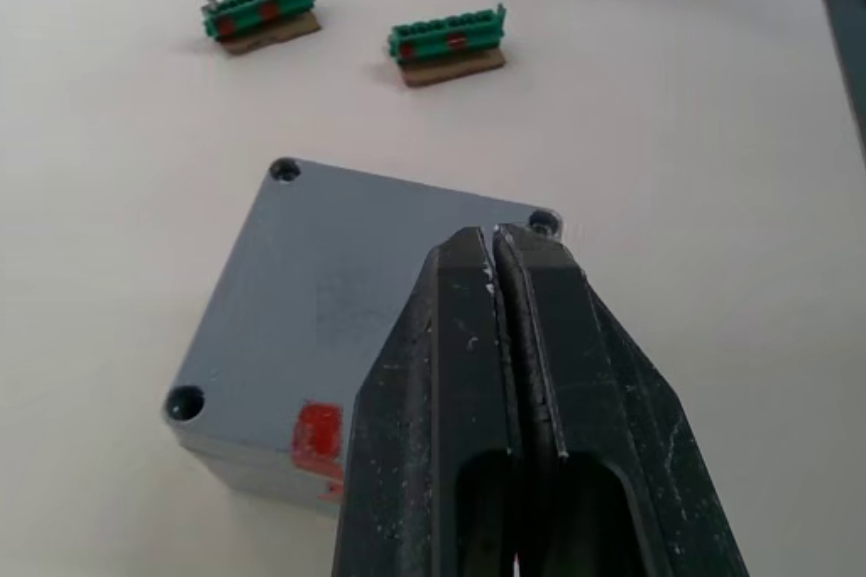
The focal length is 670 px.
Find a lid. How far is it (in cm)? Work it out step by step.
Position in the image: (374, 298)
Edges: (211, 471), (408, 183)
Apparent span = √((408 − 211)² + (471 − 183)²) = 349 px
True span ≈ 7.4 cm
Depth = focal length × true span ÷ apparent span = 670 × 7.4 ÷ 349 = 14.2 cm
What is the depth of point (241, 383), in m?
0.12
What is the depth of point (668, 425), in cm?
6.1
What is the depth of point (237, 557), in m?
0.15
